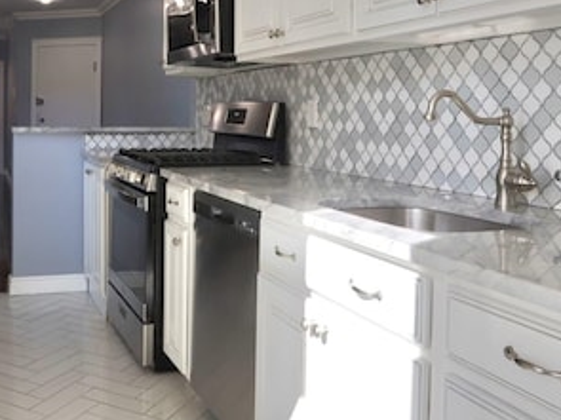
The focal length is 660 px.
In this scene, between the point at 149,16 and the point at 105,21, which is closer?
the point at 149,16

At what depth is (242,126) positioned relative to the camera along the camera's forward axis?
3.23 m

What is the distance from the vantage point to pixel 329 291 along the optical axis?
1.66 m

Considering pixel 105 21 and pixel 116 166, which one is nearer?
pixel 116 166

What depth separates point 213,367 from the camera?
2368 millimetres

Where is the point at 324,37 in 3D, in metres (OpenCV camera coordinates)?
(0.14, -0.56, 2.14)

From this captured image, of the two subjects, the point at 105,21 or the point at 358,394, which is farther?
the point at 105,21

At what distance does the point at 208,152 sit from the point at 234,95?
422 mm

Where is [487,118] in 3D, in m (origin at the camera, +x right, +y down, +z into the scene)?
(0.52, -0.24, 1.79)

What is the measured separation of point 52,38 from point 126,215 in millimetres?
5597

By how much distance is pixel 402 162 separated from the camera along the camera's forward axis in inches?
90.3

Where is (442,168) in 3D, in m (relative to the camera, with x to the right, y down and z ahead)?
(0.48, -0.13, 2.12)

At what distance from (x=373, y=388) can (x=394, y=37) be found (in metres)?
0.96

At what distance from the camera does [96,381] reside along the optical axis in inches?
112

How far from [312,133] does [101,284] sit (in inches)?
66.3

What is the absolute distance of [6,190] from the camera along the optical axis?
8562 mm

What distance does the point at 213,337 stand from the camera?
2351 mm

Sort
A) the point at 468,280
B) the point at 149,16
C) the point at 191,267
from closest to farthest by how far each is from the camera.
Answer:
the point at 468,280
the point at 191,267
the point at 149,16

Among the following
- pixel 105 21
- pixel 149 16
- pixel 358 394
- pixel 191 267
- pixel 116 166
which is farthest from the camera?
pixel 105 21

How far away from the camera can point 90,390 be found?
9.01 feet

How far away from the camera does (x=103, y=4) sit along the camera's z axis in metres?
7.21

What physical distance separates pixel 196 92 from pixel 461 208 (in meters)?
2.57

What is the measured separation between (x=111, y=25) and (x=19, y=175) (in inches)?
147
